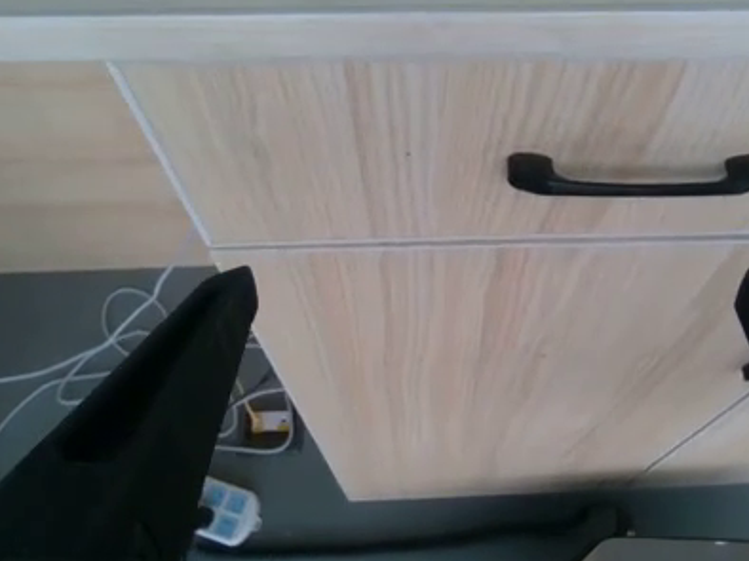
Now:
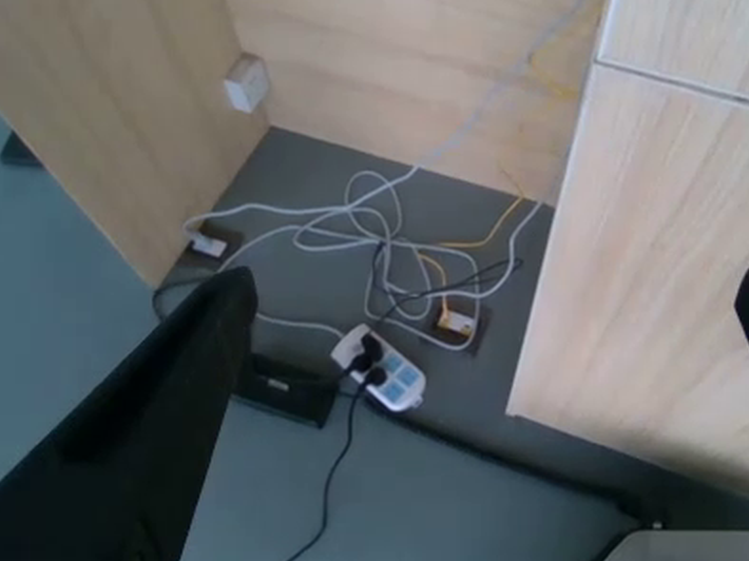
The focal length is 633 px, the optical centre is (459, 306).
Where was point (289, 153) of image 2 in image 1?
[18, 298]
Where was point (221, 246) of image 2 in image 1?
out of view
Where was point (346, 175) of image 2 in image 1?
[97, 302]
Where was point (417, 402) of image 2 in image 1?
[256, 525]
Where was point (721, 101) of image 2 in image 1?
[365, 248]
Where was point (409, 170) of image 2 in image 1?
[164, 272]
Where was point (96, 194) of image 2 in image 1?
out of view
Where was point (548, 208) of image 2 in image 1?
hidden
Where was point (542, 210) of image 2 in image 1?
hidden
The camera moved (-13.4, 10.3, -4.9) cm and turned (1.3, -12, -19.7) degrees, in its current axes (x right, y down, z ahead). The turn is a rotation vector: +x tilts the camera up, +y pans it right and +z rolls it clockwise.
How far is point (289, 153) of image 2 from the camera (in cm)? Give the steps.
Match in image 1: (18, 298)
Lens distortion: small
Corrected for the turn = (18, 298) rotated by (-1.3, 12, 19.7) degrees = (213, 201)
Shift in x = 213 - 289 = -76 px
Pixels from centre = 213 - 459 = -246 px
Depth = (focal length * move right - pixels from centre * move ahead) / shift = (633 * (-13.4) - (-246) * (-4.9)) / (-76) = (-8482.2 - 1205.4) / (-76) = -9687.6 / (-76) = 127.5 cm
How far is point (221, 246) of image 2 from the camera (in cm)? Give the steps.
Match in image 1: out of view, so can't triangulate
Depth: about 114.5 cm
